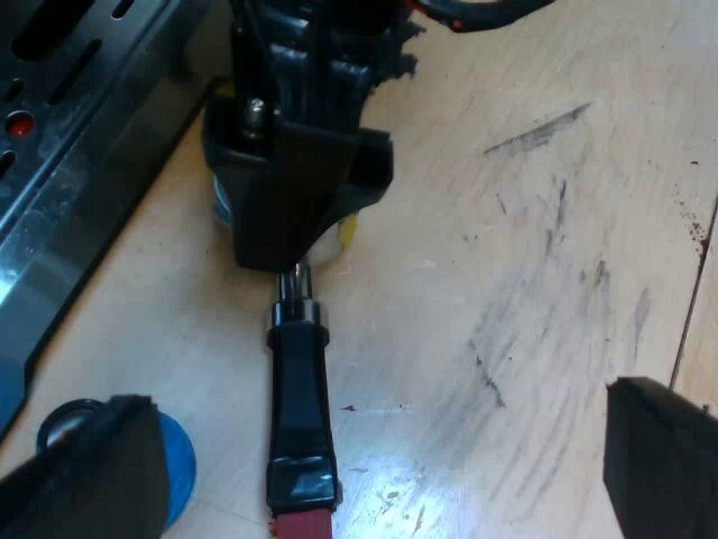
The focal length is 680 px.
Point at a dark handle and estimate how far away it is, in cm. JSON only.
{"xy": [303, 480], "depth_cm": 24.3}
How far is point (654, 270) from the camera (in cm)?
32.3
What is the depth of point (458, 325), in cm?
30.2
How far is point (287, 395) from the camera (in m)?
0.258
